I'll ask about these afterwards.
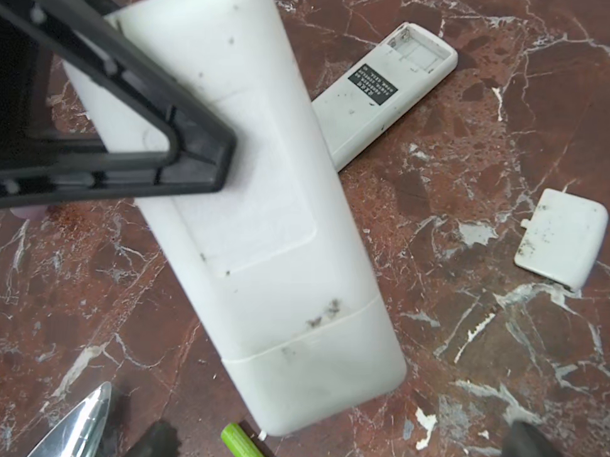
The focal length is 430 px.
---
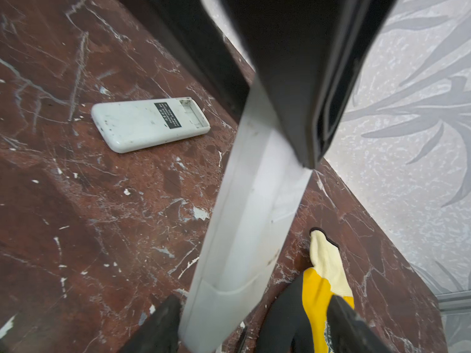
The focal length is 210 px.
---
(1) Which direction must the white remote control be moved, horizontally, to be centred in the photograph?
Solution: Right
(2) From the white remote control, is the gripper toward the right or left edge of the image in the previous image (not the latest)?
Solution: Left
